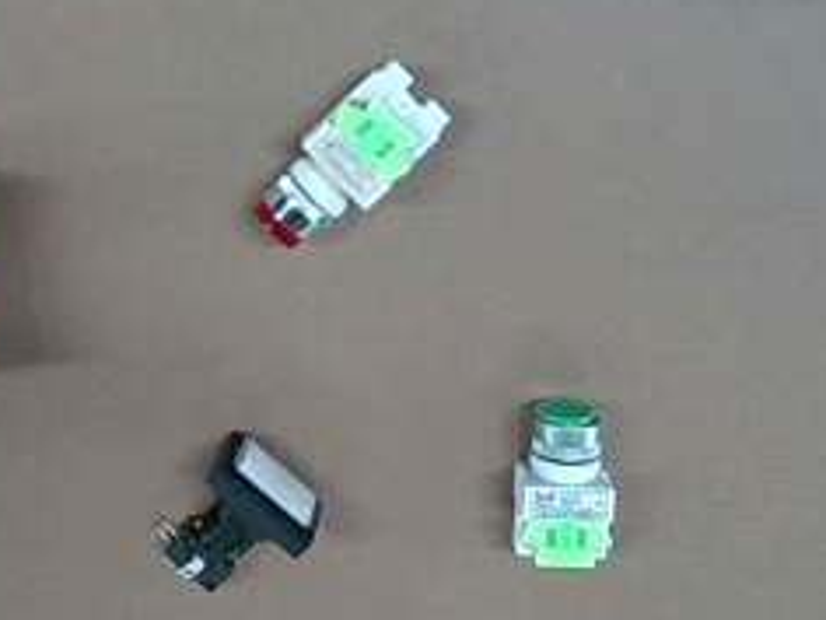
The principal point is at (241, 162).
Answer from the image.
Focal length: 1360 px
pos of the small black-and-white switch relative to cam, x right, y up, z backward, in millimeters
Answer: (5, -140, -552)
